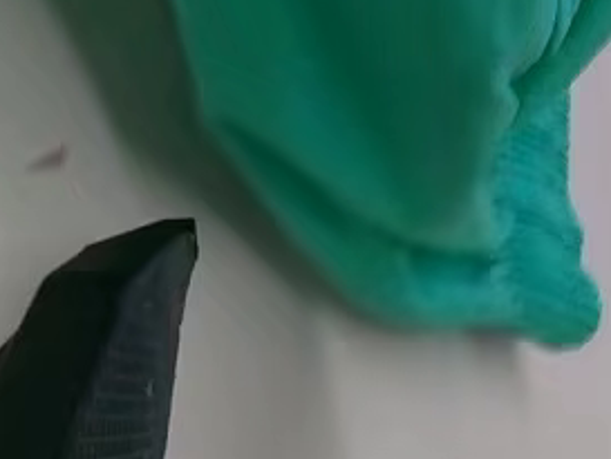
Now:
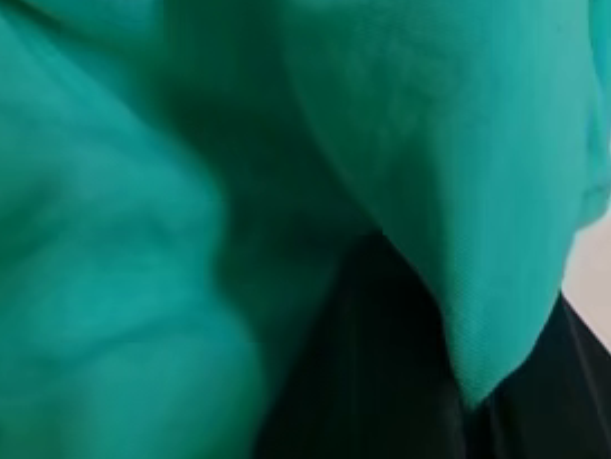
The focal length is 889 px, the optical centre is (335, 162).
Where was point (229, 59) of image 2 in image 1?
out of view
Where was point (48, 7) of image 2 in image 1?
out of view
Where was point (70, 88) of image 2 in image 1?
out of view
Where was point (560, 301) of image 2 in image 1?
on the gripper
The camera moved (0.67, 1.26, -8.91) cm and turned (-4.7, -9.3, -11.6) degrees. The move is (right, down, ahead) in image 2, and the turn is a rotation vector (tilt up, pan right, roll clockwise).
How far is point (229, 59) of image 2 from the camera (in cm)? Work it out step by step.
Same point in image 1: out of view, so can't triangulate
Depth ~ 8.8 cm
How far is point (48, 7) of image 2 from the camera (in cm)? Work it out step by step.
Same point in image 1: out of view, so can't triangulate
Depth ~ 8.5 cm
